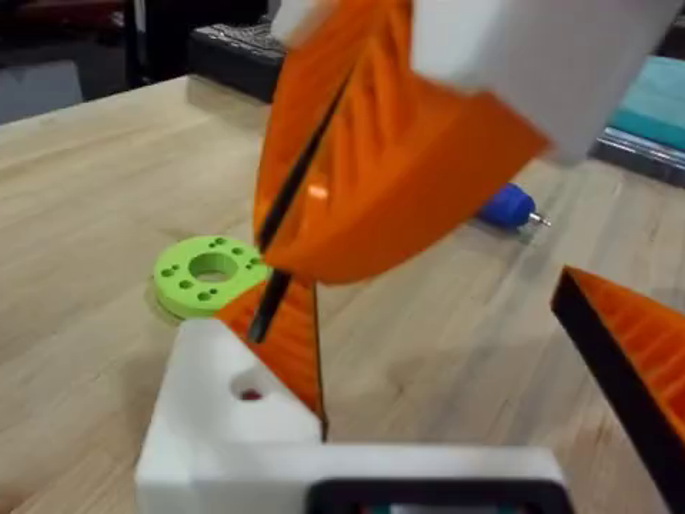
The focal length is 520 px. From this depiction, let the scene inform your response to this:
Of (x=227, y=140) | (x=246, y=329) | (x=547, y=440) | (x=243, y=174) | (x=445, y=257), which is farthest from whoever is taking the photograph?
(x=227, y=140)

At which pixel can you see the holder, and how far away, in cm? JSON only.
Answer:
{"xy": [210, 283], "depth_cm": 41.4}

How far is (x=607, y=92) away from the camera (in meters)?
0.098

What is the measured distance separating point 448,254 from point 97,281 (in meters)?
0.312

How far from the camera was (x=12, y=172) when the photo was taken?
19.52 inches

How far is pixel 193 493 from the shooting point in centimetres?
9.7

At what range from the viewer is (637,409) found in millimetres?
105

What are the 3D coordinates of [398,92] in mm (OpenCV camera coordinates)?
(11, -33, 106)

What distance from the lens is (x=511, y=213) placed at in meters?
0.532

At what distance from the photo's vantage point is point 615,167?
735 mm

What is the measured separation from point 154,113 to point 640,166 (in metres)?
0.647

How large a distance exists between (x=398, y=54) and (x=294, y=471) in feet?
0.280

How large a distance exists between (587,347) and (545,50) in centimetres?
7.2

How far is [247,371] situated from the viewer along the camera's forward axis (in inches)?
5.02

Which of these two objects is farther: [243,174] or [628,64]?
[243,174]

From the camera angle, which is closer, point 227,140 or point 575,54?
point 575,54

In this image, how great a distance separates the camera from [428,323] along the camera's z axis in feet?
1.382

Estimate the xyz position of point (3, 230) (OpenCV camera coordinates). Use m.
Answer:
(-0.287, -0.022, 0.427)
